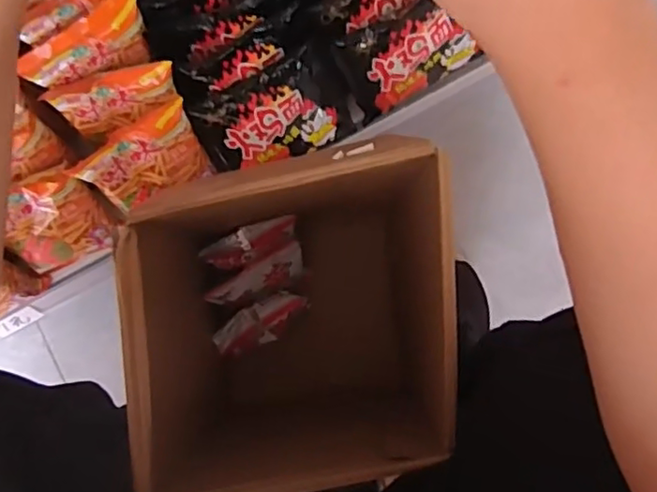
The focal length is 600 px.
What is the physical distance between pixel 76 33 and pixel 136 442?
0.419 m

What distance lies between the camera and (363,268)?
0.881 m

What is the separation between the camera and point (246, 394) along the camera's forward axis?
2.754 ft

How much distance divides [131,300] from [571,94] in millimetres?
370

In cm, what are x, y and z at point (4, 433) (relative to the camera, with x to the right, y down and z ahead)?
(-33.2, 19.1, 57.1)

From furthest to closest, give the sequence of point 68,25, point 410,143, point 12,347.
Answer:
point 12,347 → point 68,25 → point 410,143

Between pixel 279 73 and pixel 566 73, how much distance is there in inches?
17.75

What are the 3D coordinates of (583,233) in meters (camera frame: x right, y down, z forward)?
(0.104, -0.004, 0.263)

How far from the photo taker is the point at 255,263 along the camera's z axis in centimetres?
71.9

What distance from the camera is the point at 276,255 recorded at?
0.724 metres

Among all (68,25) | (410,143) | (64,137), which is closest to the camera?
(410,143)

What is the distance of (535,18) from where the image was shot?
22.6 centimetres

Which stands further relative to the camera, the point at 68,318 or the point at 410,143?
the point at 68,318

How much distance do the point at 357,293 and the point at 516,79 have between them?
0.659m

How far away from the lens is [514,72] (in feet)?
0.803

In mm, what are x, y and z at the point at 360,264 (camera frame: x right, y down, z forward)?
(41, 31, 881)

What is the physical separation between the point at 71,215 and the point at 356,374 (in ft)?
1.490

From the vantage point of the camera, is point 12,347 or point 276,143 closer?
point 276,143

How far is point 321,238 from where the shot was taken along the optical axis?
2.881ft

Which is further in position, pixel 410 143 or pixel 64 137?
pixel 64 137

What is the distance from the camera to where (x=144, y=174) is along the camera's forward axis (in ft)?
2.119

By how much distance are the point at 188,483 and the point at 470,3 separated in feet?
1.680

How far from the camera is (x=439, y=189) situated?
48.0 centimetres
